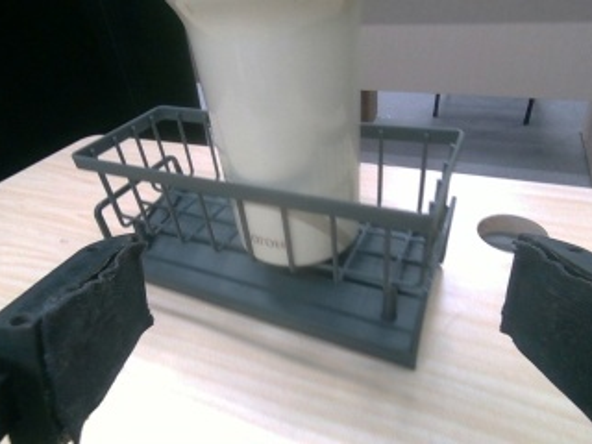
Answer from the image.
Please give distance of the point at (522, 298) from the tumbler at (283, 102). Use mm. Answer in JSON. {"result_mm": 128}
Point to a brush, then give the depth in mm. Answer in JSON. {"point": null, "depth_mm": null}
